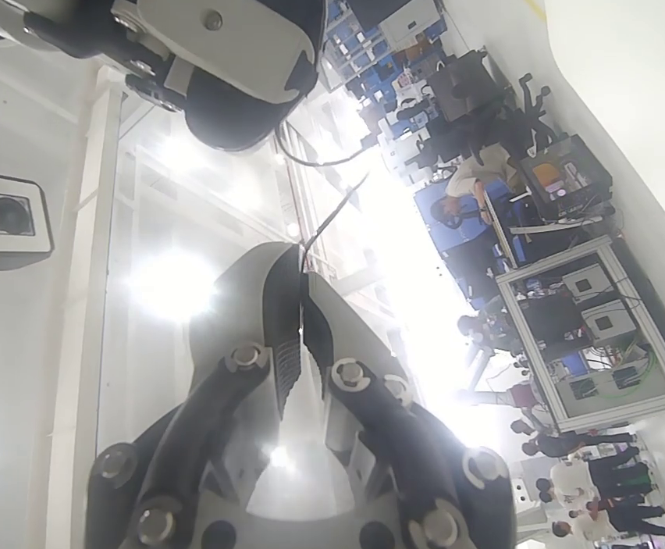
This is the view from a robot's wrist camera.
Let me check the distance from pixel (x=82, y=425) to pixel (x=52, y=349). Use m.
0.87 m
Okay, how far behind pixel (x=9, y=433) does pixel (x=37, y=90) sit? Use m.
1.35 m
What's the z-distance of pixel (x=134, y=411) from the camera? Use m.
3.78 m
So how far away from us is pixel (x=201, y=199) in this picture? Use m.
5.62 m
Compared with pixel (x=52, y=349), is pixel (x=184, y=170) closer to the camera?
nope
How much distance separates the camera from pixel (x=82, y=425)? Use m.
3.43 m
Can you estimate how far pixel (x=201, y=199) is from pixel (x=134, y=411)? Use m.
3.20 m
